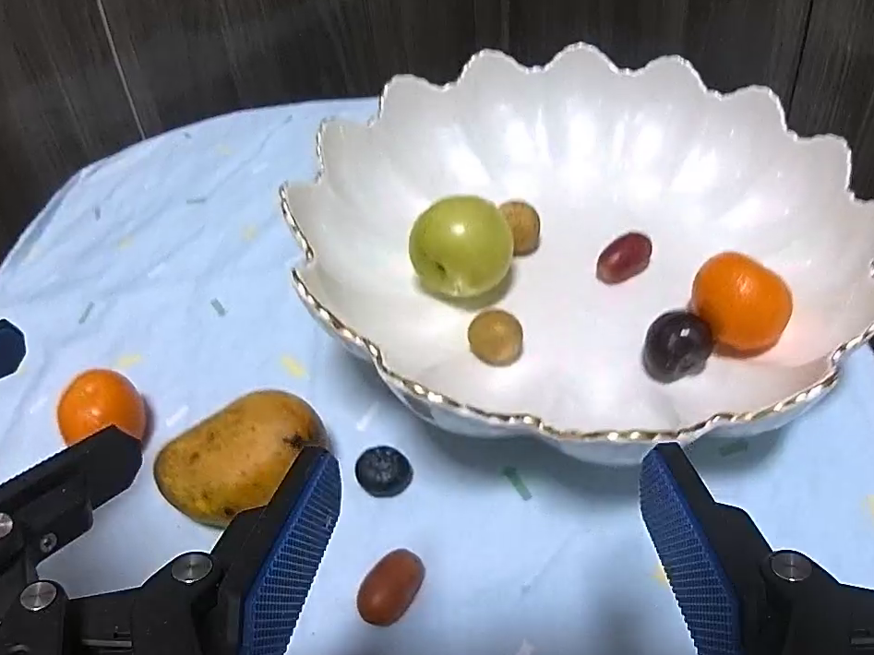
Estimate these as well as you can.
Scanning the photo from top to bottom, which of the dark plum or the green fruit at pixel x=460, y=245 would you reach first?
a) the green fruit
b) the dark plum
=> a
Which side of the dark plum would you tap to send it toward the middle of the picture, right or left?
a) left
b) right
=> b
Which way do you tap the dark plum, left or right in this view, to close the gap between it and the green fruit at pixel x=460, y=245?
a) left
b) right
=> a
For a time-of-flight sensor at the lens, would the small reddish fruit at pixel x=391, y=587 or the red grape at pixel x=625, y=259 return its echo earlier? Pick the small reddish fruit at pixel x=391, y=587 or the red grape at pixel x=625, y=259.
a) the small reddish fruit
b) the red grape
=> a
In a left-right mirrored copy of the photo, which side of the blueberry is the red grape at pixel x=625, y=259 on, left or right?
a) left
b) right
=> a
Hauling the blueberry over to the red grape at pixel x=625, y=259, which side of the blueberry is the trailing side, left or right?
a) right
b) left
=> b
